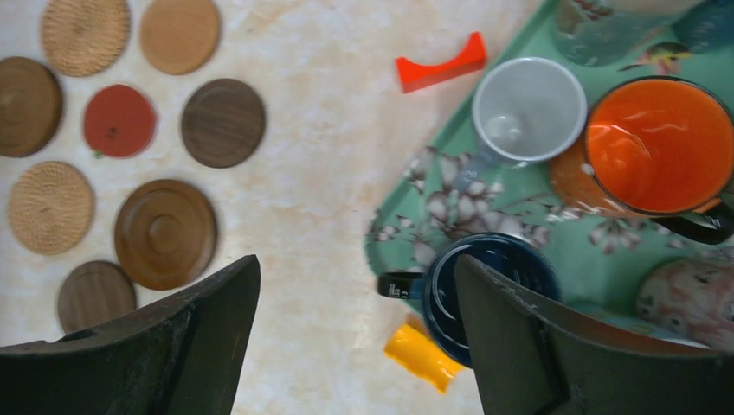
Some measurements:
Which side of the dark blue cup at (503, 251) do I put my fingers on to slide it closer to the gripper, left or right, in the camera view?

right

To measure how far the dark blue cup is from the gripper, holding the tape's zero end at the dark blue cup, which way would the tape run as seen from the camera, right or left?

left

